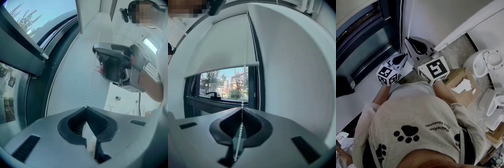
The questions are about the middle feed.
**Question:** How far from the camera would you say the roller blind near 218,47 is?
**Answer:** 27.9 cm, roughly.

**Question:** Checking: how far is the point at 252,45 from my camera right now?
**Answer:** About 27.2 cm.

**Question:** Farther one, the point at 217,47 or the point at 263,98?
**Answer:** The point at 217,47, by depth.

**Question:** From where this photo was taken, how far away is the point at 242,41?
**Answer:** Maybe 28.1 cm.

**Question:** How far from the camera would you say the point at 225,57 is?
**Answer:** That's 26.2 cm.

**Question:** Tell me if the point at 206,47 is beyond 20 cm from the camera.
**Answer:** Yes

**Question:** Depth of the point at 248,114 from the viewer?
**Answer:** Looks like 8.2 cm.

